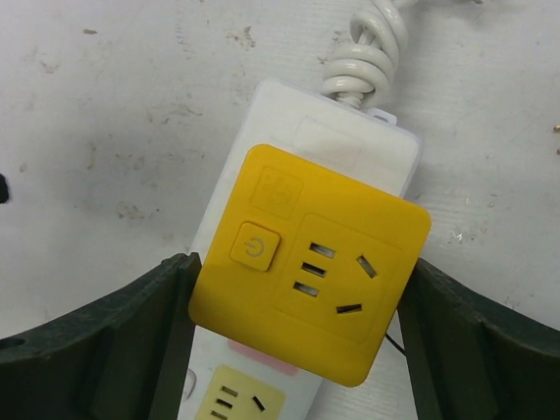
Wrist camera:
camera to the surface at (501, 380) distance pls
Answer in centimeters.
7.0 cm
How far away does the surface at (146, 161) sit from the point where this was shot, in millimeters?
285 mm
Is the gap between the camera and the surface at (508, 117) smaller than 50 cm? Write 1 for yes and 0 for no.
1
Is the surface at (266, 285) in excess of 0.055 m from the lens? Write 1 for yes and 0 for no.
1
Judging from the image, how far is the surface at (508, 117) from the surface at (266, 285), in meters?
0.168 m
